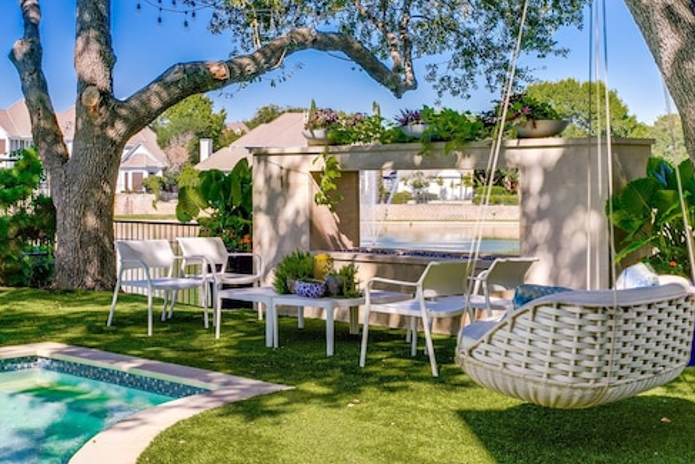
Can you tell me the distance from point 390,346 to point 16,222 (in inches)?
279

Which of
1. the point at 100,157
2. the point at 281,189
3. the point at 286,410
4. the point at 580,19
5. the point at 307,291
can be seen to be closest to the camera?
the point at 286,410

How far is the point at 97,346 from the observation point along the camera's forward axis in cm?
774

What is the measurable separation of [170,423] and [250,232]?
6.86 m

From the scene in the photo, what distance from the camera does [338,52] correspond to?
45.6ft

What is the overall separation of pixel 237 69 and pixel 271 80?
2553mm

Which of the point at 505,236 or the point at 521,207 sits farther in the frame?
the point at 505,236

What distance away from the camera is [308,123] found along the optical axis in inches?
379

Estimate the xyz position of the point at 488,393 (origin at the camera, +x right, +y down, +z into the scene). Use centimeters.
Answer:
(92, 105, 596)

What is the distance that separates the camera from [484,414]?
5360 millimetres

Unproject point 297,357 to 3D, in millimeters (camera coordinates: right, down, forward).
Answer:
(-397, 996, 7213)

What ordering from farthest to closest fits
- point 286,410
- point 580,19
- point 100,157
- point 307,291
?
point 580,19
point 100,157
point 307,291
point 286,410

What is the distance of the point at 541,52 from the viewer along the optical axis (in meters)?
14.5

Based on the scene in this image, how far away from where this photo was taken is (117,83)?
13259 mm

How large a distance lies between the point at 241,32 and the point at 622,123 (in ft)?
169

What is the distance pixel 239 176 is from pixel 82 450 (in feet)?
24.1

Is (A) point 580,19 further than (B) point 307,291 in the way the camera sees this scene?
Yes

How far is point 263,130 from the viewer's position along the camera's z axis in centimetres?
4311

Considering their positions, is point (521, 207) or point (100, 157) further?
point (100, 157)

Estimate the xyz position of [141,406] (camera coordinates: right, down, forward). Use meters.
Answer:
(-1.41, 1.19, 6.20)

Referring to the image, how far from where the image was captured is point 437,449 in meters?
4.61

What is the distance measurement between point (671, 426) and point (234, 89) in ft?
33.5

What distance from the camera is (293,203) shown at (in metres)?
9.73
